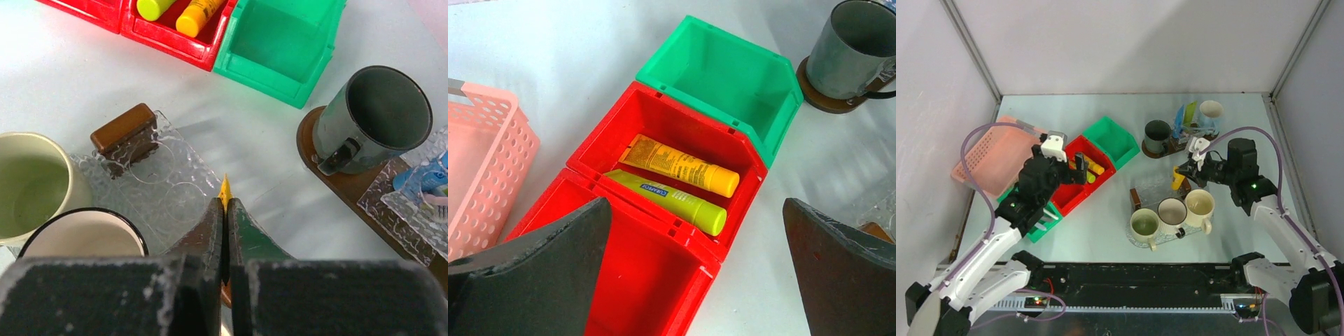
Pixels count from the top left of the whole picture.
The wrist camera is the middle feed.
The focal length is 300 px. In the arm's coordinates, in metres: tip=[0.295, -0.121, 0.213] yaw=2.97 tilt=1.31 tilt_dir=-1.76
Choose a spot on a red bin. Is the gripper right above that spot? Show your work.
Red bin: pixel (600, 129)
Going straight down, the gripper lands at: (690, 253)
Offset right in the picture ≈ -0.094 m
Offset up in the picture ≈ 0.122 m
Picture right, in the arm's axes = (cos(yaw), sin(yaw)) = (cos(2.97), sin(2.97)) = (-0.985, 0.171)
Picture up, in the arm's axes = (-sin(yaw), cos(yaw)) = (-0.171, -0.985)
Move = offset right × picture right + offset up × picture up = -0.094 × (-0.985, 0.171) + 0.122 × (-0.171, -0.985) = (0.072, -0.136) m
Goal = tip + move = (0.295, -0.121) + (0.072, -0.136) = (0.367, -0.257) m
Length of the move = √(0.072² + (-0.136)²) = 0.154 m
Lined up (within 0.02 m)? 0.154 ≥ 0.02, so no
